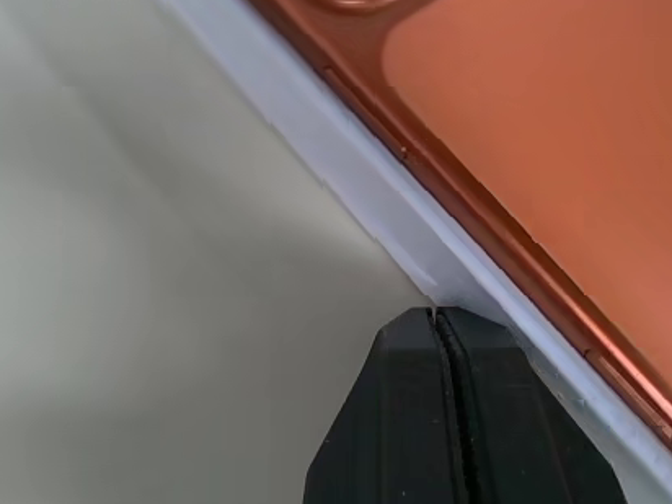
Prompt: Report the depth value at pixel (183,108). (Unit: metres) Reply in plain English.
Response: It's roughly 0.11 metres from the lens.

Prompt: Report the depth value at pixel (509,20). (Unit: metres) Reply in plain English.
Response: It's roughly 0.10 metres from the lens.

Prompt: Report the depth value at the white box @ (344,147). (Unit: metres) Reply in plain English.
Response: It's roughly 0.09 metres from the lens.

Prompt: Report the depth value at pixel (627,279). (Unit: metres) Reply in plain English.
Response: It's roughly 0.09 metres from the lens.

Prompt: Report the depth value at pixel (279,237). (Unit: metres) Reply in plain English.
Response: It's roughly 0.10 metres from the lens.

